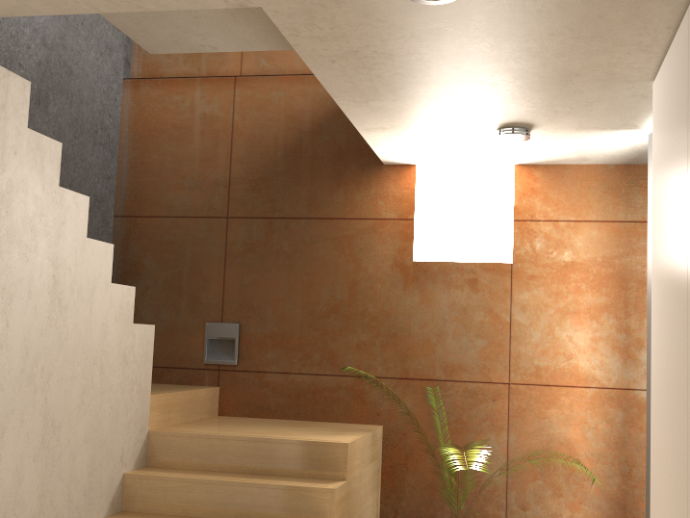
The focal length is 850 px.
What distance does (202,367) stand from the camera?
213 inches

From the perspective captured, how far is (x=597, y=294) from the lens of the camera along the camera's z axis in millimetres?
4958

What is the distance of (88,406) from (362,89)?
1.85m

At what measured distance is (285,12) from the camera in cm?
292

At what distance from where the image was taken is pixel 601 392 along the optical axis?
16.1 ft

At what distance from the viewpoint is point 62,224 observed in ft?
11.7

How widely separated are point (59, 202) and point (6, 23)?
1500 millimetres

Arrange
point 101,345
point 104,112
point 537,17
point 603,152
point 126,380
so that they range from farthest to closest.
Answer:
point 104,112 > point 603,152 > point 126,380 > point 101,345 > point 537,17

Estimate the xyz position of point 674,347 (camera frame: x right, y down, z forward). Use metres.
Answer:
(1.10, 0.29, 2.82)

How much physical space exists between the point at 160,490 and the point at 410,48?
93.4 inches

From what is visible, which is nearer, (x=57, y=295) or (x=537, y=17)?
(x=537, y=17)

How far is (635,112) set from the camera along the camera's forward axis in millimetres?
3924

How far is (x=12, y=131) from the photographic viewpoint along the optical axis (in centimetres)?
322

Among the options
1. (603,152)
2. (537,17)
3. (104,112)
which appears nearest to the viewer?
(537,17)

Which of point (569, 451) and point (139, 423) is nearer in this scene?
point (139, 423)

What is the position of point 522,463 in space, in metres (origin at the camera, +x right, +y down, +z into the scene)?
(1.03, 1.19, 4.95)

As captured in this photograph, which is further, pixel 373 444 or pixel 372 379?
pixel 372 379

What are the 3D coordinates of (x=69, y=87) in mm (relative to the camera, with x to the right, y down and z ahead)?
(-1634, -1021, 5106)

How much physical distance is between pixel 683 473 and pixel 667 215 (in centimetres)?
92

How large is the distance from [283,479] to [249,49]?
210 centimetres

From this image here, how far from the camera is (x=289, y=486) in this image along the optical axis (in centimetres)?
396

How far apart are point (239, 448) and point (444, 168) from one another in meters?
2.19

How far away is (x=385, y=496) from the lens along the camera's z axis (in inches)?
201
